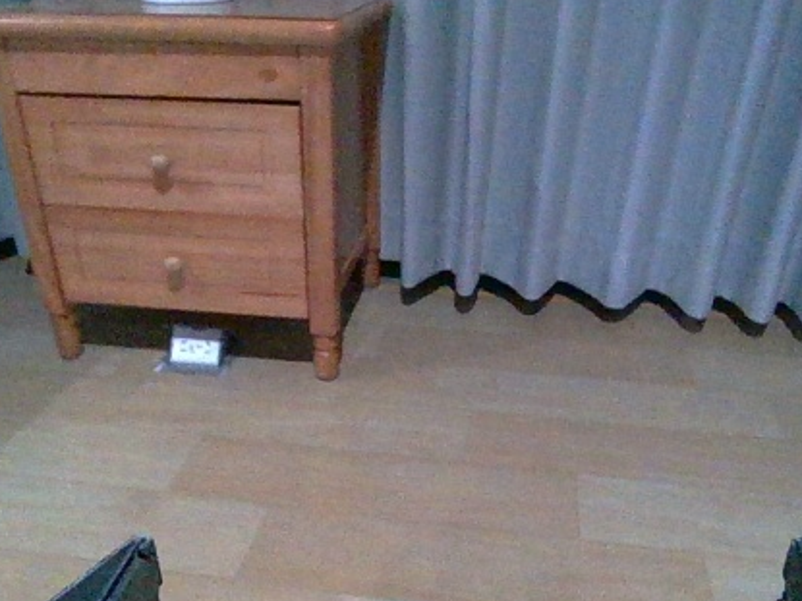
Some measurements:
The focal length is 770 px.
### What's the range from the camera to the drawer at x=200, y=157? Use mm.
Approximately 969 millimeters.

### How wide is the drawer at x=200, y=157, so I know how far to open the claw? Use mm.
Around 138 millimeters, I'd say.

